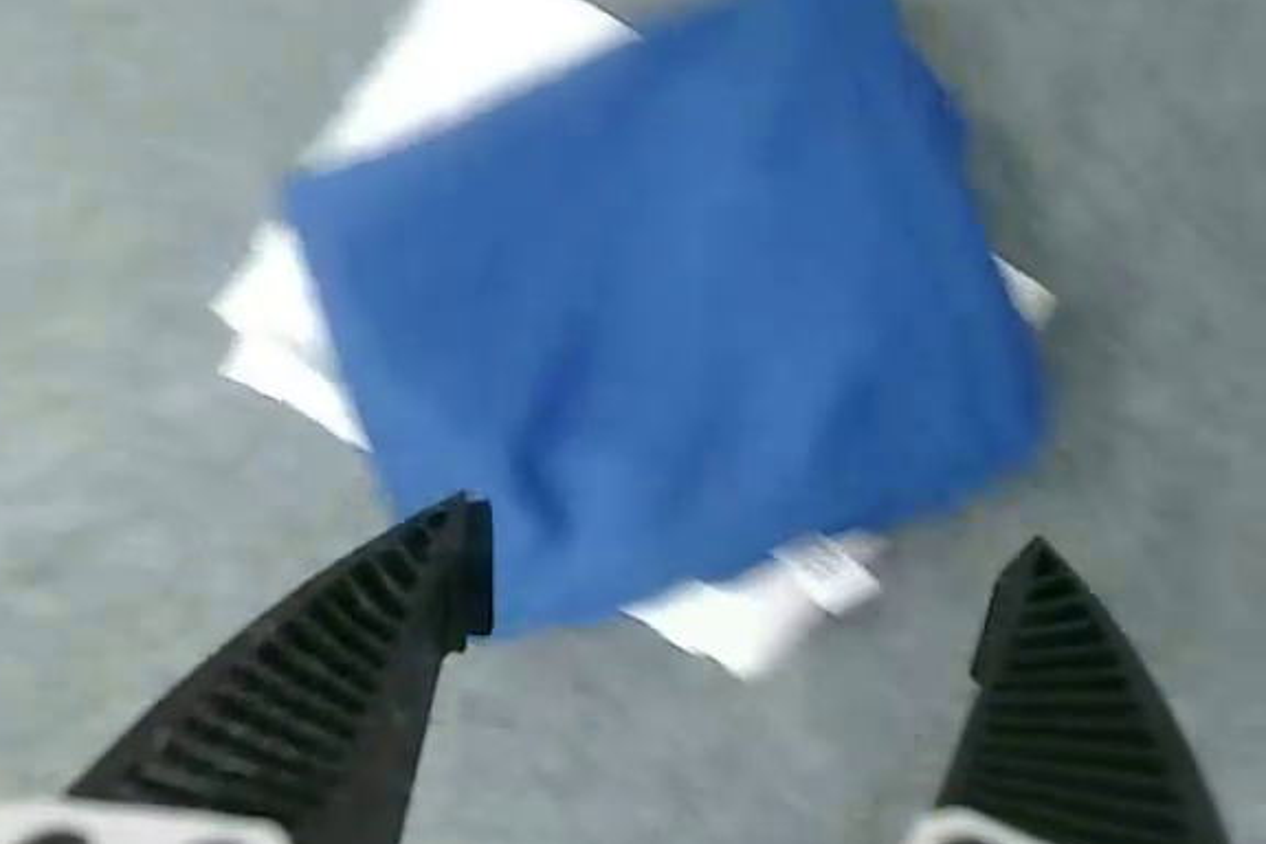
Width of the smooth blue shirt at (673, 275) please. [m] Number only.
0.163

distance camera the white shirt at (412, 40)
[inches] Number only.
11.4

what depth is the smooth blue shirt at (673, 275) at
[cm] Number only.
25.4

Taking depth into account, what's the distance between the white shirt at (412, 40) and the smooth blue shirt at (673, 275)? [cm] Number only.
10.6

